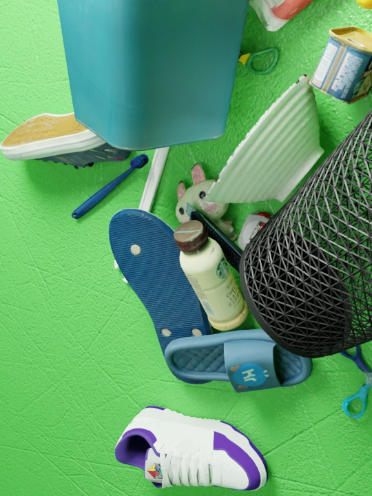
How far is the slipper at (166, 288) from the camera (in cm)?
90.6
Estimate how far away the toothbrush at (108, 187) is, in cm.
93.2
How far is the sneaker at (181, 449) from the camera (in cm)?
94.9
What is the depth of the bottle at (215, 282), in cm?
82.2
